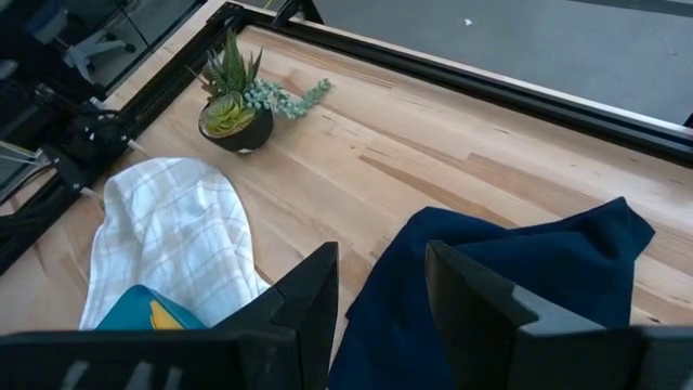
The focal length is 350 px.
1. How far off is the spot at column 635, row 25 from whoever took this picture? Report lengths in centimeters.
144.3
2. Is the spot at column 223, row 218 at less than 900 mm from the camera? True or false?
True.
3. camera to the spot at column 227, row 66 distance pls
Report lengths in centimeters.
45.4
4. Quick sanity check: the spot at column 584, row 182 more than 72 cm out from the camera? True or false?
False.
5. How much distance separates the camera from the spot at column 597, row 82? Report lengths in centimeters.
137.3
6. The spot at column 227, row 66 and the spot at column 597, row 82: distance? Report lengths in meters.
1.474
